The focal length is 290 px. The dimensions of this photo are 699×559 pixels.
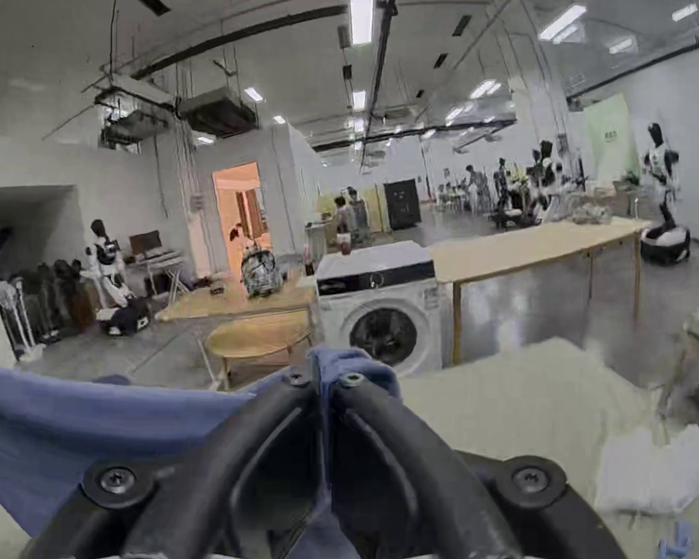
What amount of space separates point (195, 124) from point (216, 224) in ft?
7.820

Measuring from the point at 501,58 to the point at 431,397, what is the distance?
759.6cm

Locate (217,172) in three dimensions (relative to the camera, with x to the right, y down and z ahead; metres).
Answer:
(-3.031, -2.401, 5.914)

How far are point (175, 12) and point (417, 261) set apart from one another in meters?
6.002

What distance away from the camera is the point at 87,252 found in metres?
2.661

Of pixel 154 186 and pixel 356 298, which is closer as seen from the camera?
pixel 356 298

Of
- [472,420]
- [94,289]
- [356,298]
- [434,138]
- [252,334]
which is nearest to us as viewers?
[472,420]

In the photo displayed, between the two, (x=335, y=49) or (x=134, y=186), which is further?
(x=335, y=49)

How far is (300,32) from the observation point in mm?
4897

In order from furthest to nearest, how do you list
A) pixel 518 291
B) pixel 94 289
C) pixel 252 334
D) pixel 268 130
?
pixel 268 130 > pixel 94 289 > pixel 518 291 > pixel 252 334

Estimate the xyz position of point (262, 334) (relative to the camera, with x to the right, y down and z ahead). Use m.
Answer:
(-0.561, 0.372, 1.851)

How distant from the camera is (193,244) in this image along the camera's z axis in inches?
221.44

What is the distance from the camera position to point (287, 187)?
6.013 metres

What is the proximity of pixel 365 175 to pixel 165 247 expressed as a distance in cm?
551.5

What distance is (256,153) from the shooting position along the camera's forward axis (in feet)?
19.054

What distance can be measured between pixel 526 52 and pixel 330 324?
277.85 inches

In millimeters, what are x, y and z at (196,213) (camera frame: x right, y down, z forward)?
(-3414, -1395, 5792)

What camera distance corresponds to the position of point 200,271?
5.778 meters

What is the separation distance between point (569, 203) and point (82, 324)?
24.711 ft

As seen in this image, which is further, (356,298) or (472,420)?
(356,298)

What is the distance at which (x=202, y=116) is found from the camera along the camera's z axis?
4322 millimetres

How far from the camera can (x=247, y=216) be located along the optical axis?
6481 mm

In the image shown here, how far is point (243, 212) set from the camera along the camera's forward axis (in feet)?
21.187
